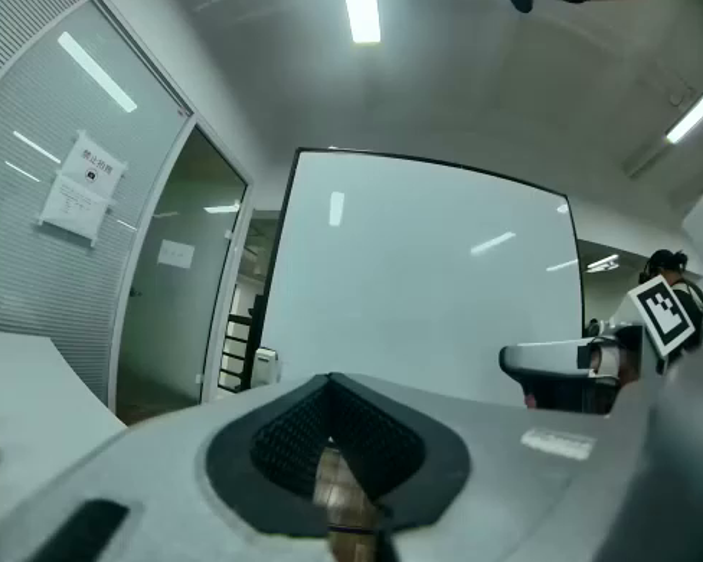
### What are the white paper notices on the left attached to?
The glass partition and door

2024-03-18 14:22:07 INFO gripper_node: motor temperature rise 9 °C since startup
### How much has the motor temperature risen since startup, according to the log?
9 °C

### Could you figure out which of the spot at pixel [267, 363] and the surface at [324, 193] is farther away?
surface at [324, 193]

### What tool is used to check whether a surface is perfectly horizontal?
A spirit level

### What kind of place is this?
It looks like an indoor office or lab space with glass partitions and ceiling lights.

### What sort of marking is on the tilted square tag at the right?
It has a blocky black-and-white pattern like a printed fiducial marker.

